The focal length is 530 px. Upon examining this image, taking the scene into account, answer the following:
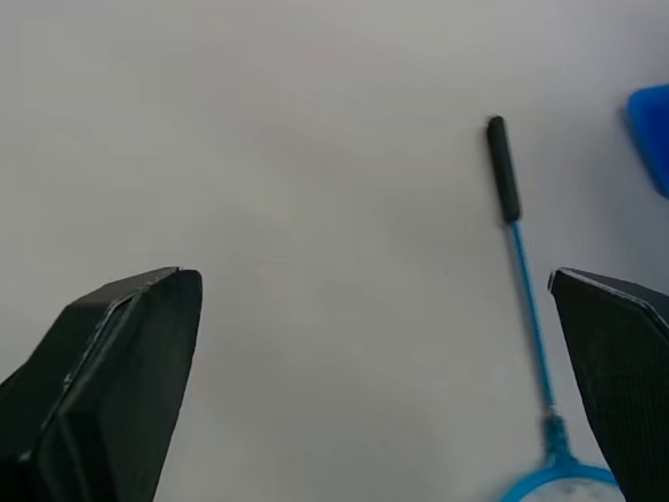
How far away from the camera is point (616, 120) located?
22.0 centimetres

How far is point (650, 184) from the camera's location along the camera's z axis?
209mm

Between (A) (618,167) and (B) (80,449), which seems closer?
(B) (80,449)

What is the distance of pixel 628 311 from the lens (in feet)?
0.24

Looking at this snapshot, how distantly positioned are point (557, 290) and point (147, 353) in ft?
0.24

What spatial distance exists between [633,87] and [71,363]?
0.25 meters

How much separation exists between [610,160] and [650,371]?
17.0 cm

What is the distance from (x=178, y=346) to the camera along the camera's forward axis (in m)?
0.09

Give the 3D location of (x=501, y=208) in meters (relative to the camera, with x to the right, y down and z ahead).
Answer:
(0.064, -0.016, 0.199)

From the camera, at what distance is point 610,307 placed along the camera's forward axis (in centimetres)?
7.8

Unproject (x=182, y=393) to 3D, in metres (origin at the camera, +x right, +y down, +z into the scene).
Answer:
(-0.026, 0.024, 0.090)

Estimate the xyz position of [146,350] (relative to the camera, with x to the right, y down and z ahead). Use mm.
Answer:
(-26, 14, 74)

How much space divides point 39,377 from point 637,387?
0.08m

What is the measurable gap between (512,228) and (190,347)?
0.453 feet

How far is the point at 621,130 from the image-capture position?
218 millimetres

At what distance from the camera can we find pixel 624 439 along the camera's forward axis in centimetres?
7.4

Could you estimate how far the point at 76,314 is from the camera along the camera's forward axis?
2.81 inches

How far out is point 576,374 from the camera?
0.297 ft
